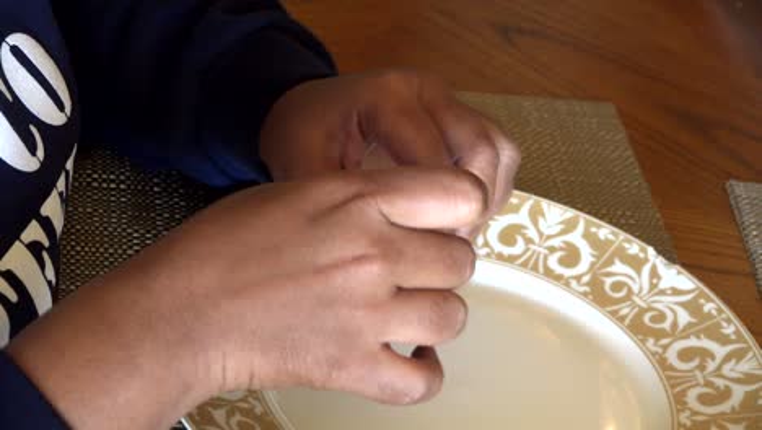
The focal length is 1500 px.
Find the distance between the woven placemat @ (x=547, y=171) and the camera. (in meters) 0.788
